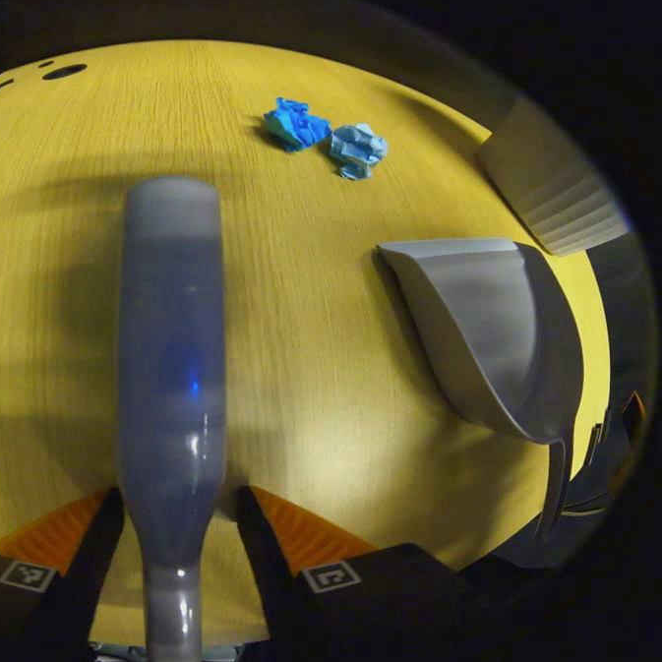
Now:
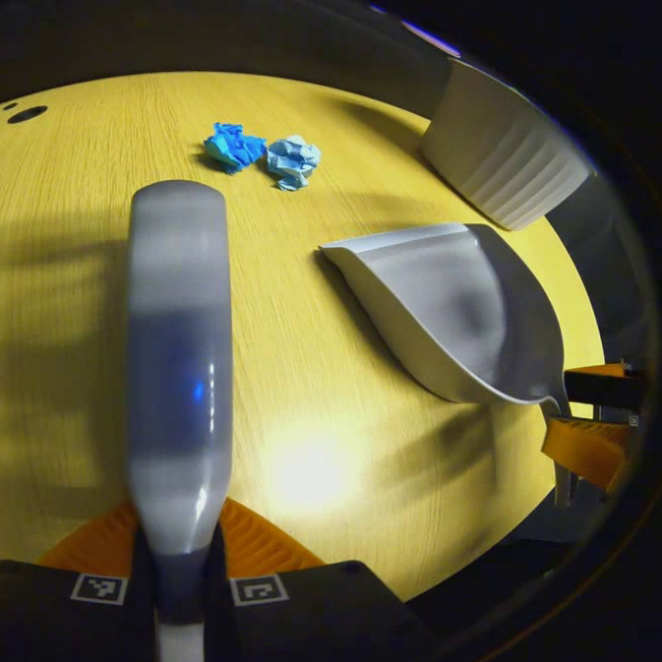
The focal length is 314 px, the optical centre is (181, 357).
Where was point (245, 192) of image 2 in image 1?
[304, 174]
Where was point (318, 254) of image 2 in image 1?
[375, 252]
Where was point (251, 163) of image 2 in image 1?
[313, 145]
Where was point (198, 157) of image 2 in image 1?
[254, 130]
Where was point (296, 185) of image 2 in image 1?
[359, 175]
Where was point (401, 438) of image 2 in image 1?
[423, 453]
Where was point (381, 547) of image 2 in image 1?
hidden
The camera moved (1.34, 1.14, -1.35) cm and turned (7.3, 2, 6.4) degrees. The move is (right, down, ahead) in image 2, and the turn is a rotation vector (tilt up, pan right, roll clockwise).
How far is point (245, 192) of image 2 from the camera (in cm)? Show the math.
Same point in image 1: (304, 174)
Lens distortion: too large to triangulate
Depth ≈ 18.6 cm
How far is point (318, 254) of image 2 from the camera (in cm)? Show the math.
Same point in image 1: (375, 252)
Lens distortion: too large to triangulate
Depth ≈ 17.4 cm
